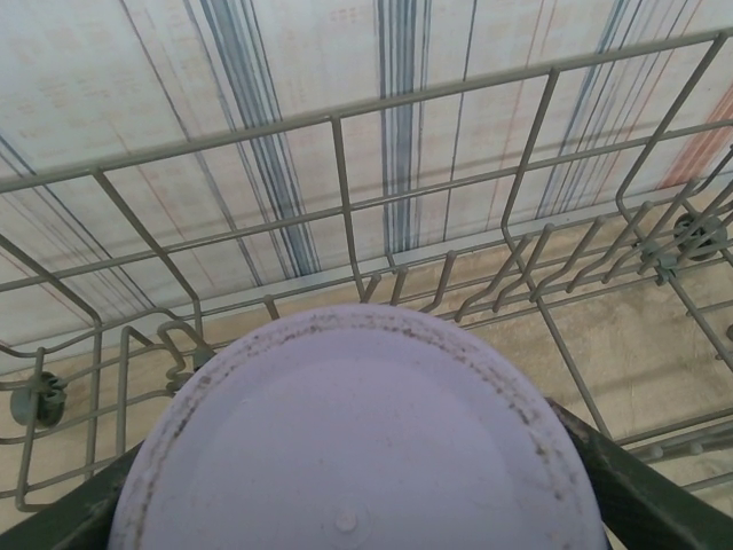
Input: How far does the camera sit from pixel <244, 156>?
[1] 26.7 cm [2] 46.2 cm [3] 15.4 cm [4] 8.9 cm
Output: 1
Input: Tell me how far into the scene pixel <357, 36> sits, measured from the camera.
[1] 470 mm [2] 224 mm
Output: 2
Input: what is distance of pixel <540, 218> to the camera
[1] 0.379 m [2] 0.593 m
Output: 1
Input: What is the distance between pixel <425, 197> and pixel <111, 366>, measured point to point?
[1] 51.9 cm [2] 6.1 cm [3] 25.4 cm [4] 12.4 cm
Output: 3
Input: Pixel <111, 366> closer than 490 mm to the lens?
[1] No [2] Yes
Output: 2
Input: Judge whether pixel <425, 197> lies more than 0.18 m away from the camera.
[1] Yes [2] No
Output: 1
